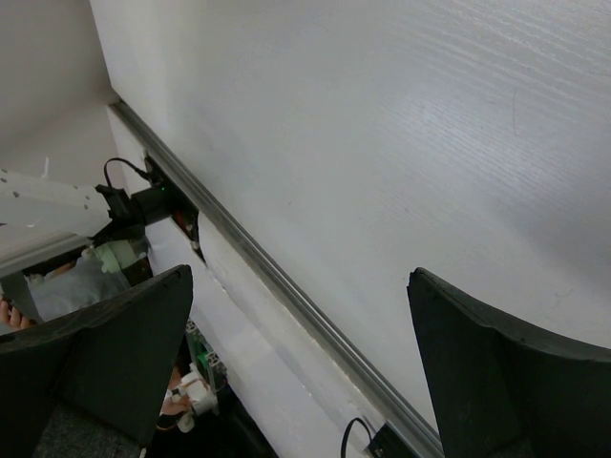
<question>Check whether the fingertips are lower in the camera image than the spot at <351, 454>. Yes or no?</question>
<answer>No.</answer>
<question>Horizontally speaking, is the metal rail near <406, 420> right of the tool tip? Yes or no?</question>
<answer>Yes.</answer>
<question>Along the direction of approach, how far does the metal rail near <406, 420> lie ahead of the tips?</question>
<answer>13 millimetres.</answer>
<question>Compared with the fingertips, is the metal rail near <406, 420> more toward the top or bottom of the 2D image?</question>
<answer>Bottom.</answer>
